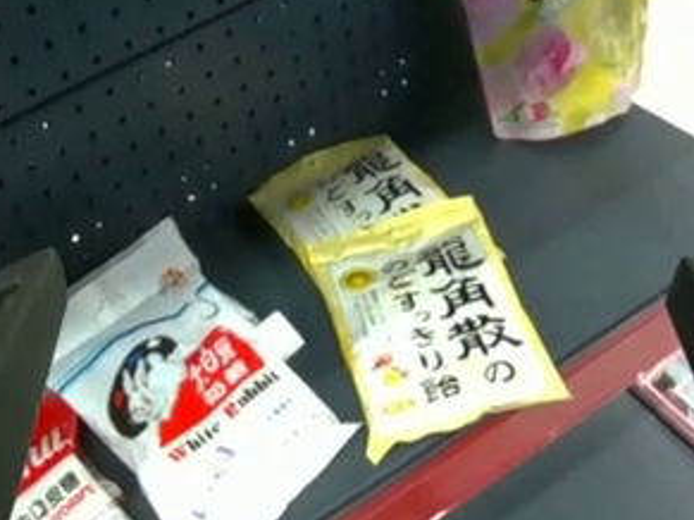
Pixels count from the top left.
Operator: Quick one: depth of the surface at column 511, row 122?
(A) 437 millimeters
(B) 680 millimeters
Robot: (B) 680 millimeters
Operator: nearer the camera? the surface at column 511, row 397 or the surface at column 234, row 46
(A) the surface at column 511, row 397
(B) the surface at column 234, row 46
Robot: (A) the surface at column 511, row 397
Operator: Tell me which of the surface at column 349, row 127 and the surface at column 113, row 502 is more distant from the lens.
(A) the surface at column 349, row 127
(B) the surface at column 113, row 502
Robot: (A) the surface at column 349, row 127
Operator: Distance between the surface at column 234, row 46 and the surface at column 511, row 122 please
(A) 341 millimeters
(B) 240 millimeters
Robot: (B) 240 millimeters
